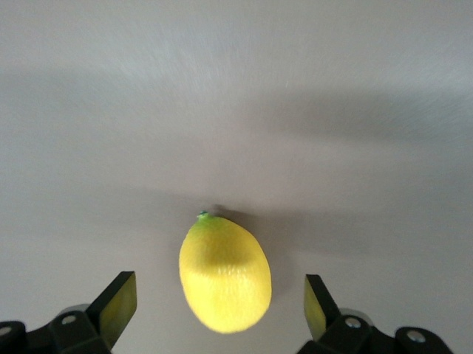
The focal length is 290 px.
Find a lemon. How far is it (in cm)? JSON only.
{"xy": [225, 273], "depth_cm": 17.7}
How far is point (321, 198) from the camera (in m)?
0.202
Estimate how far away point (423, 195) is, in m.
0.192
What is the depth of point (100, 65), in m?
0.193
